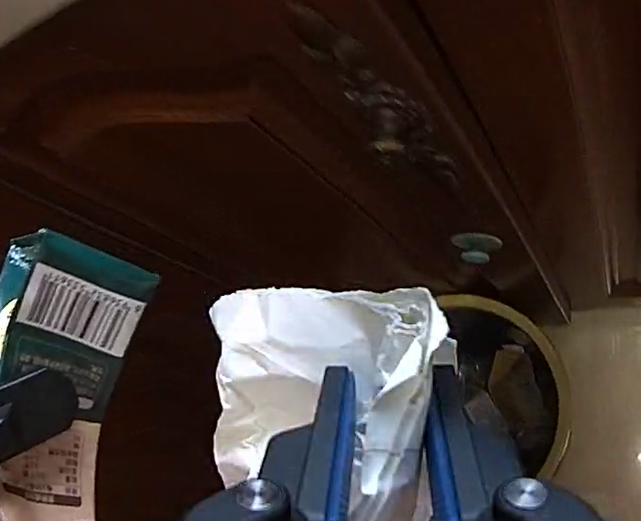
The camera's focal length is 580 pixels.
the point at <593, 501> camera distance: 66.1 cm
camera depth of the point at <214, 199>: 40.8 cm
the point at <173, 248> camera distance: 55.7 cm
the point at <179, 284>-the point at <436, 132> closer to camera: the point at <436, 132>
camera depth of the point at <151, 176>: 38.0 cm
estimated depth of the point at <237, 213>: 43.2 cm
